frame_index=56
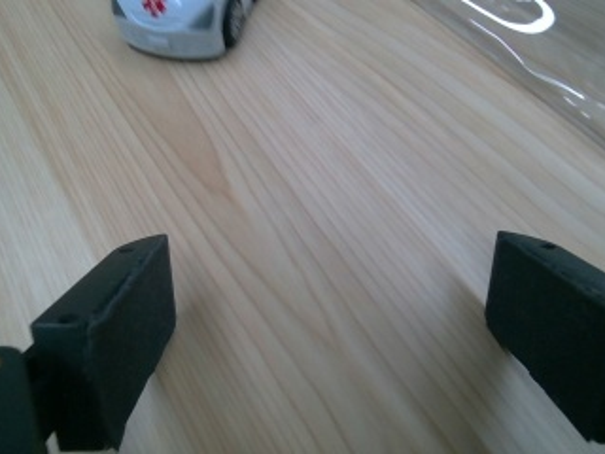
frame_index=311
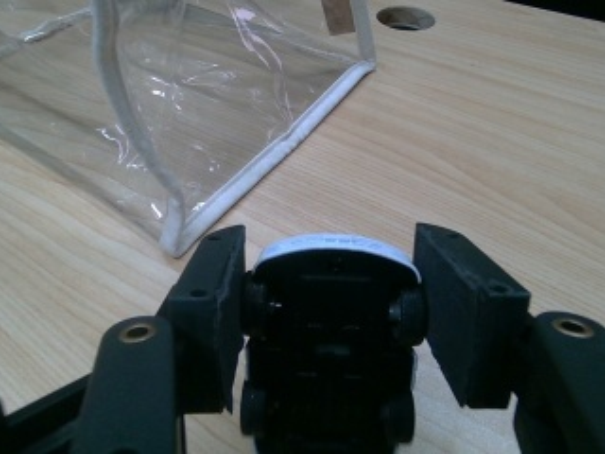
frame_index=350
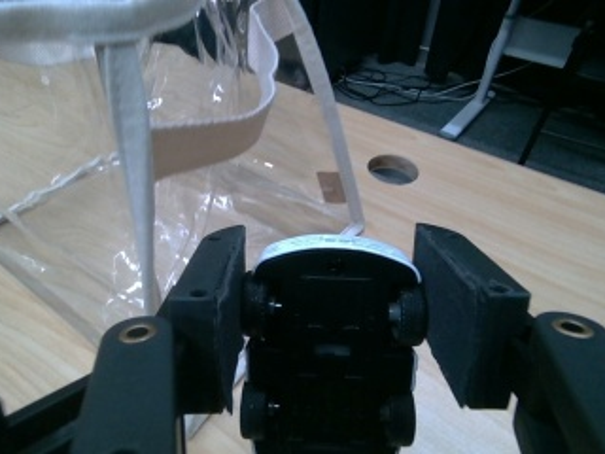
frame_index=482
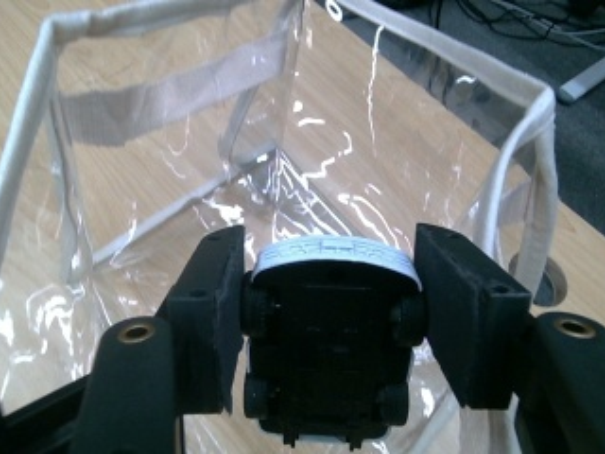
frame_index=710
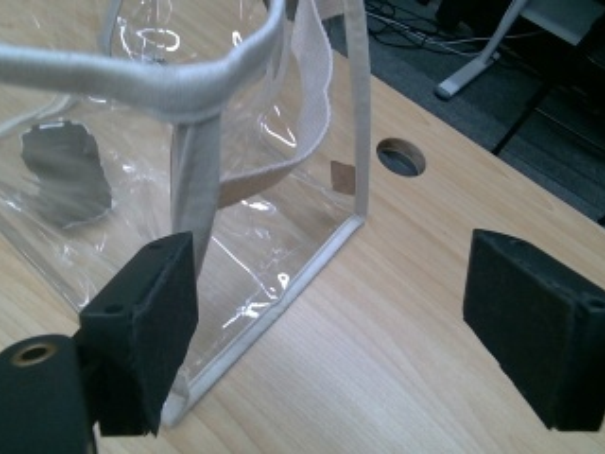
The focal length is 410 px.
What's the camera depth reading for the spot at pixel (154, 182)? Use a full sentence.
Along the camera's viewing axis, the spot at pixel (154, 182) is 30.7 centimeters out.
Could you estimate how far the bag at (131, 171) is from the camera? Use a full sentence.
Seen from the camera, the bag at (131, 171) lies at a depth of 30.7 centimeters.
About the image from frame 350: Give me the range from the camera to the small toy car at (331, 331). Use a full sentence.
Looking through the camera, the small toy car at (331, 331) is about 9.3 centimeters away.
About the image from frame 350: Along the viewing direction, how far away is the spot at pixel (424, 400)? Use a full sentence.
The camera is separated from the spot at pixel (424, 400) by 24.0 centimeters.
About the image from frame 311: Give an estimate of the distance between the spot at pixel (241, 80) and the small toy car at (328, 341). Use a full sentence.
The 3D distance between the spot at pixel (241, 80) and the small toy car at (328, 341) comes to 23.0 centimeters.
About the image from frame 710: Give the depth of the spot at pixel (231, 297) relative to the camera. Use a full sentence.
The distance from the camera to the spot at pixel (231, 297) is 27.0 centimeters.
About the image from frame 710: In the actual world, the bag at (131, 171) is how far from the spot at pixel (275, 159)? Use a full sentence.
The distance of the bag at (131, 171) from the spot at pixel (275, 159) is about 11.3 centimeters.
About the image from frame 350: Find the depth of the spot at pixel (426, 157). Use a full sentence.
The camera is separated from the spot at pixel (426, 157) by 41.6 centimeters.
